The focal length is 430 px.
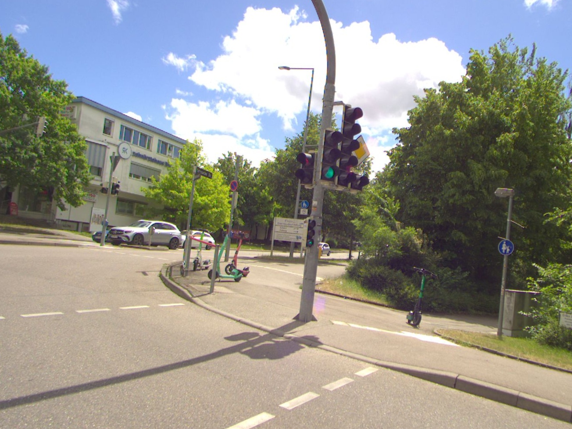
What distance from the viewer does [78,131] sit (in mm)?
37769

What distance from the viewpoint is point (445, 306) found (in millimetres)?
17663

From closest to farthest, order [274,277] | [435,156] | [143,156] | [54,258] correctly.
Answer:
[54,258]
[274,277]
[435,156]
[143,156]

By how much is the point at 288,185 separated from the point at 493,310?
40.5 feet

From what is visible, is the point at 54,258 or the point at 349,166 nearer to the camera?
the point at 349,166

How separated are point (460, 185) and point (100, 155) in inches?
1185

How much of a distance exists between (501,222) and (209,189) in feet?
102

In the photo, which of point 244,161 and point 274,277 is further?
point 244,161

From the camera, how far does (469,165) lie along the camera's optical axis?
20.2 metres

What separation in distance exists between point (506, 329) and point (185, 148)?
127 feet

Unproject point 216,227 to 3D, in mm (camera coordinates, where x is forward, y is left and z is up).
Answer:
(46179, 7154, -1286)

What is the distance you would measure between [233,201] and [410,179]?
24751 millimetres

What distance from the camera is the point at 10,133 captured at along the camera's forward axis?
27.8 meters

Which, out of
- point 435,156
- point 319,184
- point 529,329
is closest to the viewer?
point 319,184

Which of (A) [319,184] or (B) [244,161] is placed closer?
(A) [319,184]

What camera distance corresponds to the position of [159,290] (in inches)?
366

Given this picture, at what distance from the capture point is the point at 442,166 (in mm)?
21152

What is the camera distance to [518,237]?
2150 cm

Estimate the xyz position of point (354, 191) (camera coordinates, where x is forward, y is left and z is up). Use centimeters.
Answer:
(753, -121, 40)

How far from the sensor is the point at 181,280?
33.4 ft

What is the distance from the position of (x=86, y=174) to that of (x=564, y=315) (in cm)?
3150

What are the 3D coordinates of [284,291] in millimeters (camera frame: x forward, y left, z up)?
(11306, 17, -1928)

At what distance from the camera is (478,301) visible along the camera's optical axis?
771 inches
